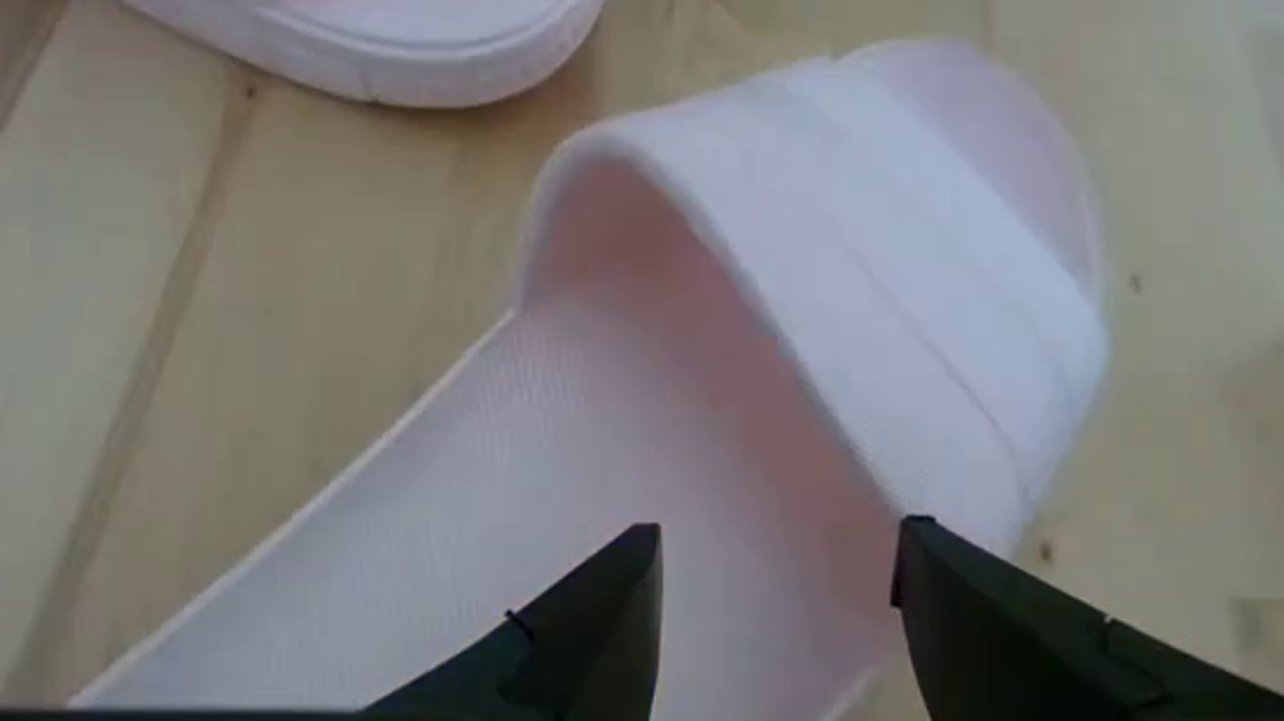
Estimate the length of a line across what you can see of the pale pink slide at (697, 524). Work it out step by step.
Physical size: about 10.4 cm
Edge pixels: (483, 336), (872, 678)
Size in the image = sqrt((872 - 483)^2 + (678 - 336)^2) = 518 px
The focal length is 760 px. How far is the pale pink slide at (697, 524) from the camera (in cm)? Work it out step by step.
Depth = focal length * physical size / size in the image = 760 * 10.4 / 518 = 15.3 cm
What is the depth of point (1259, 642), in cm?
16.5
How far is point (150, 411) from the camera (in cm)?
14.2
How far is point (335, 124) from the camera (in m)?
0.173
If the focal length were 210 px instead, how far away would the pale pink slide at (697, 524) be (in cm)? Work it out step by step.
Depth = focal length * physical size / size in the image = 210 * 10.4 / 518 = 4.2 cm
